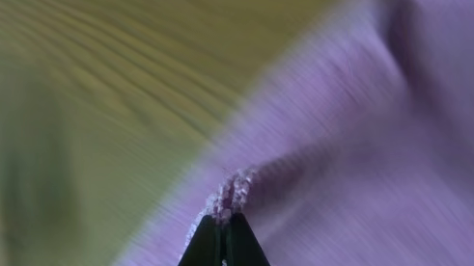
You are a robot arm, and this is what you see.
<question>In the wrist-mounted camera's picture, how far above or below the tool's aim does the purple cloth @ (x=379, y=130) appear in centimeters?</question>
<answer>Nudge it 0.3 cm up.</answer>
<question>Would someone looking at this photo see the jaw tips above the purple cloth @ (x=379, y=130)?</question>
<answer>No.</answer>
